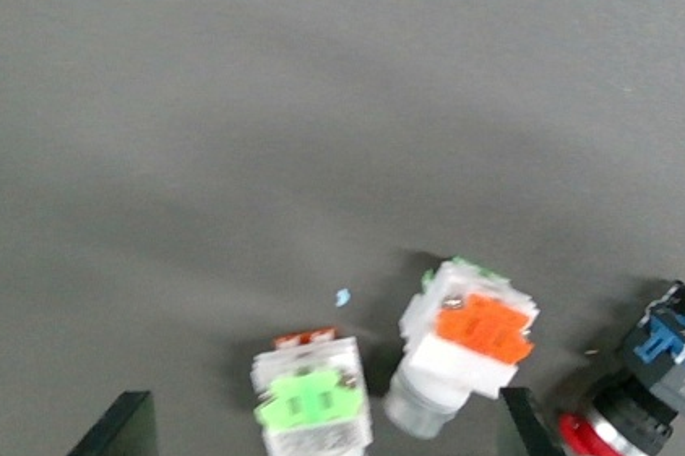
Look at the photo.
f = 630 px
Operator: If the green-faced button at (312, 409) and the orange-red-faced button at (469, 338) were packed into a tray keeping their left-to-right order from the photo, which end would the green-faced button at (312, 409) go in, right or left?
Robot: left
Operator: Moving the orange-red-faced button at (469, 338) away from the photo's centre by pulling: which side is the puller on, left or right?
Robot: right
